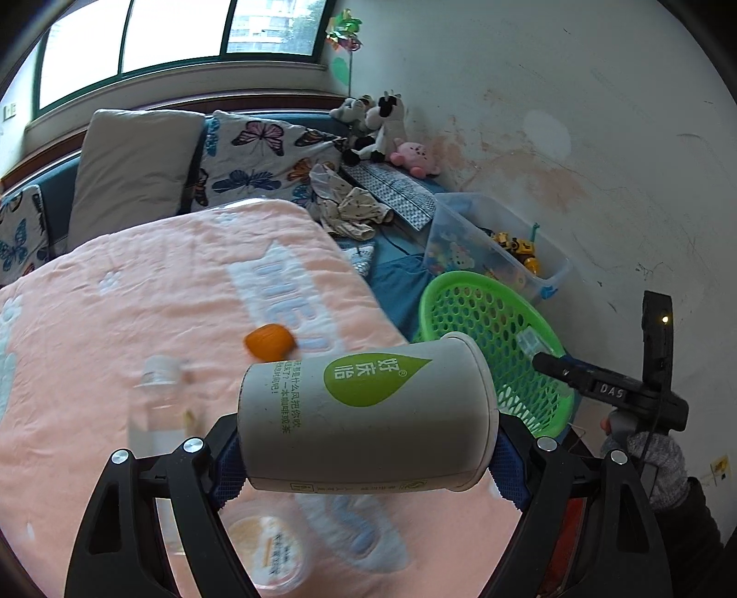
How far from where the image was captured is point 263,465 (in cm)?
7.6

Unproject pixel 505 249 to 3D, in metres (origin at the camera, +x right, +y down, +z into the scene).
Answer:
(0.360, -0.168, 0.666)

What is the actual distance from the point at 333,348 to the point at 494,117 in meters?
1.01

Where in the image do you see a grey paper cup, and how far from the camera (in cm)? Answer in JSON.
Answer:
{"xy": [369, 414], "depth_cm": 7.8}

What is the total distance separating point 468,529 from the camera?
0.18 meters

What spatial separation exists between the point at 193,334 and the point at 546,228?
0.99 metres

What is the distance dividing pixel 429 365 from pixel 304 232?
365 millimetres

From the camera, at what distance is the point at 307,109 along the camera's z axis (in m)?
1.17

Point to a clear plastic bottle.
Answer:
(159, 400)

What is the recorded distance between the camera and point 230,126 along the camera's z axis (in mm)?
785

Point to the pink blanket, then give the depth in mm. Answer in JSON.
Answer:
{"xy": [138, 299], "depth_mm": 257}

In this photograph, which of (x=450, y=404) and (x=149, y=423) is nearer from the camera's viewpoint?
(x=450, y=404)

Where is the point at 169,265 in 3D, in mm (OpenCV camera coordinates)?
(-261, -63, 304)

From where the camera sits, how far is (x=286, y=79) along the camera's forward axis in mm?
1261

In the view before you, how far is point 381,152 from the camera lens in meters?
1.03

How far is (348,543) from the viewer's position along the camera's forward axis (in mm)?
161

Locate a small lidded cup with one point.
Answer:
[270,557]

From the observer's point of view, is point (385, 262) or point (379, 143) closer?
point (385, 262)

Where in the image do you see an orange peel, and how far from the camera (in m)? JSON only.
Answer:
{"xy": [270, 342], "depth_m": 0.245}

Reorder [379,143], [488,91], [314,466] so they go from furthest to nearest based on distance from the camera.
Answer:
[379,143], [488,91], [314,466]

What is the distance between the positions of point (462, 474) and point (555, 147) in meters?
0.99

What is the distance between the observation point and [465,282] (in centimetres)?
40.6
